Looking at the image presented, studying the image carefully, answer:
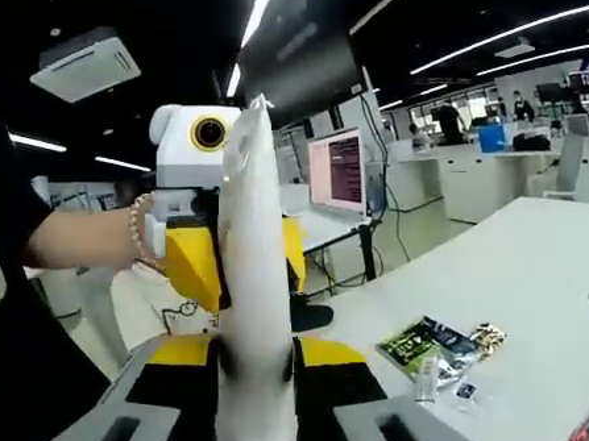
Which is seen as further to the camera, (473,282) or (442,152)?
(442,152)

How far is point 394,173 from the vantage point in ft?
11.64

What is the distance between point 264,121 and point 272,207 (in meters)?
0.03

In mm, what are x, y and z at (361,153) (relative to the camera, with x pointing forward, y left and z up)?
(674, -172, 167)

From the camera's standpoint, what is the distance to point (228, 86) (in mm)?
3754

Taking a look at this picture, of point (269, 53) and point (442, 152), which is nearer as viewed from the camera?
point (269, 53)

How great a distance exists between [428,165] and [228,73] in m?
3.06

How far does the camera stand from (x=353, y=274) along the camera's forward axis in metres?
2.25

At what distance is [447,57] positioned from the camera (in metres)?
4.00

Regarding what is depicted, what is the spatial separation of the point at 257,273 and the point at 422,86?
5979 mm

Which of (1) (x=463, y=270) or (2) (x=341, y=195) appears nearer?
(1) (x=463, y=270)

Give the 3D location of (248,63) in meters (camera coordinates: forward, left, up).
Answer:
(0.881, 0.151, 0.566)

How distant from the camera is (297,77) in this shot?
66.9 cm

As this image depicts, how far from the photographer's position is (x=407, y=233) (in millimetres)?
2892

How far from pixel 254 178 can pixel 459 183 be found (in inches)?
120.24

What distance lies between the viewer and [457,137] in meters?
3.69

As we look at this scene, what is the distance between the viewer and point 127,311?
67.8 centimetres

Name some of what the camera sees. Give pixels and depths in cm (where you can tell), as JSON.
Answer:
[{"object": "white tube", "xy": [251, 294], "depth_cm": 8.7}, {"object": "desk", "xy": [525, 294]}]
